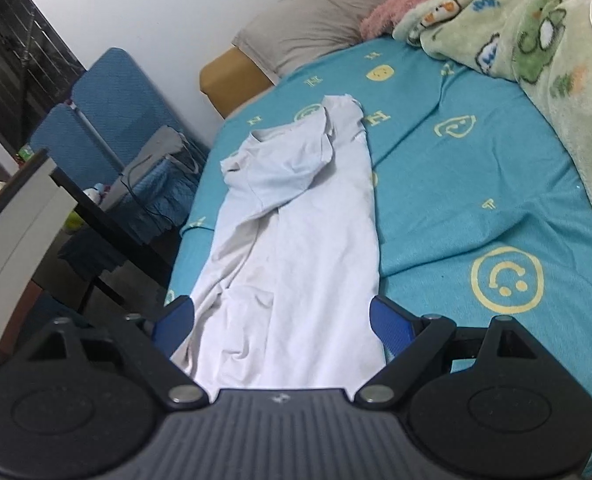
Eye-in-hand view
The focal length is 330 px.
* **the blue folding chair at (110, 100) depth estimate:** 1189 millimetres
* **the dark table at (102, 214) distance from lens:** 855 millimetres
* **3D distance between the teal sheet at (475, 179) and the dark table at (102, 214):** 947 millimetres
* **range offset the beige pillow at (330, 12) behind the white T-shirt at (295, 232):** 437 millimetres
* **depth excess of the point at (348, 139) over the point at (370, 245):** 168 millimetres
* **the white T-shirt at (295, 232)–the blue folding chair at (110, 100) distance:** 1273 millimetres
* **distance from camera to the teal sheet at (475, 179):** 364 millimetres
